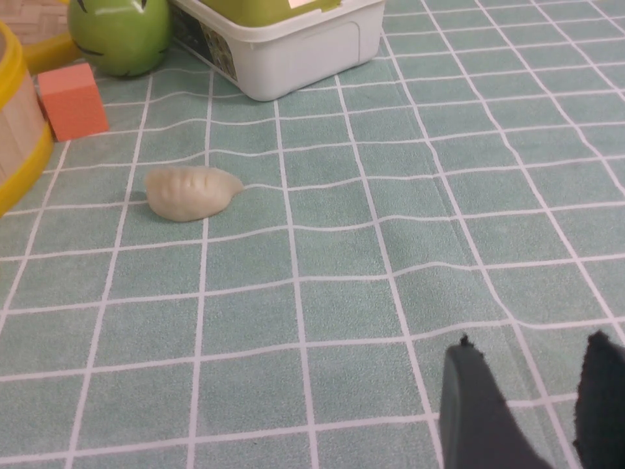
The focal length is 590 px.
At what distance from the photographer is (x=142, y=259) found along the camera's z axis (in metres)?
0.314

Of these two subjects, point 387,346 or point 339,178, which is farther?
point 339,178

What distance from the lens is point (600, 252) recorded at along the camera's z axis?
0.308m

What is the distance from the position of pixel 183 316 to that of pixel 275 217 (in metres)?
0.081

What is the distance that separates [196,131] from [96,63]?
10.5 centimetres

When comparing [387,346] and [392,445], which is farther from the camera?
[387,346]

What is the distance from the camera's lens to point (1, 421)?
244mm

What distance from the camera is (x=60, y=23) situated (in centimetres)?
49.1

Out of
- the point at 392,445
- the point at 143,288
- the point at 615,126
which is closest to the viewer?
the point at 392,445

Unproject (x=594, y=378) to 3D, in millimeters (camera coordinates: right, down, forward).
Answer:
(48, 25, 102)

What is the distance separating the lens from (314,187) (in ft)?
1.166

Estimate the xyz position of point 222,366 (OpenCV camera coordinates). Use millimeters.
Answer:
(-40, 59, 261)

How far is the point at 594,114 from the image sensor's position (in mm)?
407

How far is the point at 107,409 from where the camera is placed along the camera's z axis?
24.7cm

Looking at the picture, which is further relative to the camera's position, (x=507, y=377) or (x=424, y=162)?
(x=424, y=162)

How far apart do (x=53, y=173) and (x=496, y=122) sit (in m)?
0.292

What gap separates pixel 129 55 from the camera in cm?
43.1

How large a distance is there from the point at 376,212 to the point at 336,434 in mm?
140

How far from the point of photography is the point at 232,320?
28.1 cm

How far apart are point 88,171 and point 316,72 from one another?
0.584 feet

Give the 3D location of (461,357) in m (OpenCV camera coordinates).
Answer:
(0.026, 0.022, 0.104)

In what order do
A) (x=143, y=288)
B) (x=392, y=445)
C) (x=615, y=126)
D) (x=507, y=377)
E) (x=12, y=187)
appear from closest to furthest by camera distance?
1. (x=392, y=445)
2. (x=507, y=377)
3. (x=143, y=288)
4. (x=12, y=187)
5. (x=615, y=126)

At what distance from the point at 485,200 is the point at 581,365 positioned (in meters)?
0.115
